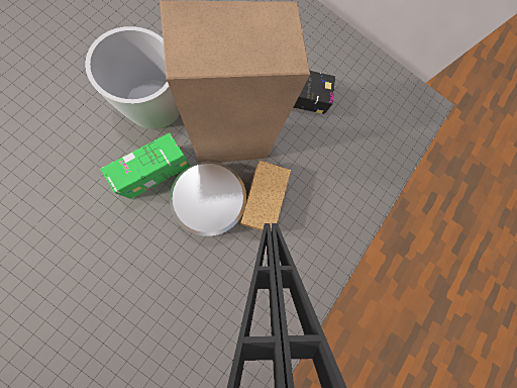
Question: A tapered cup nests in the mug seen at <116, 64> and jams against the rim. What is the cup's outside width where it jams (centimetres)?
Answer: 7.7

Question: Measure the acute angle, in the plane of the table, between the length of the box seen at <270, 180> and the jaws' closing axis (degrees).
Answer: 73

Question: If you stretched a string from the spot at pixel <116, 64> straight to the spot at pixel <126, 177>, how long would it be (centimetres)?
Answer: 13.3

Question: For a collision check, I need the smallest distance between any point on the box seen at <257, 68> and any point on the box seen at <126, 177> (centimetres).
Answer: 1.2

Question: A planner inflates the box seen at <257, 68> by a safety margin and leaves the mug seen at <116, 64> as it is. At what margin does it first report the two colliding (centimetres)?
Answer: 1.8

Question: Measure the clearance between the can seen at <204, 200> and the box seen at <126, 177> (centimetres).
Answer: 0.9

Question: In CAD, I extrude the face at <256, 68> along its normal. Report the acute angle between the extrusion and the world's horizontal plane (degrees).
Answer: 90

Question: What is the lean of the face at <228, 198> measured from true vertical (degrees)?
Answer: 90

